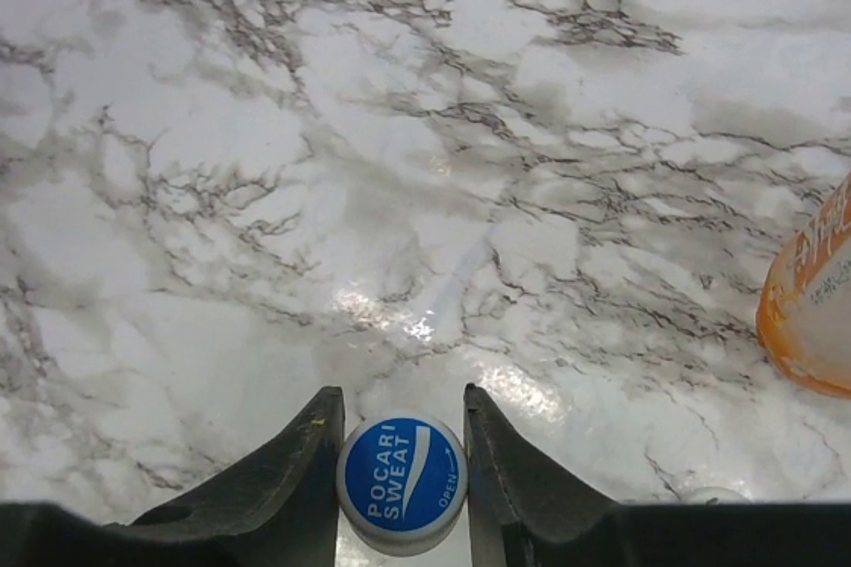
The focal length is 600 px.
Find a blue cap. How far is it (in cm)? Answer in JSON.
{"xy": [403, 460], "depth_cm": 12.7}
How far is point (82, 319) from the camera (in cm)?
33.0
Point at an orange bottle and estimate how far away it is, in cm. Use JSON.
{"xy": [835, 308], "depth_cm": 16.9}
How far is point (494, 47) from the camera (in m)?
0.31
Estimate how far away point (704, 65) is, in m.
0.28
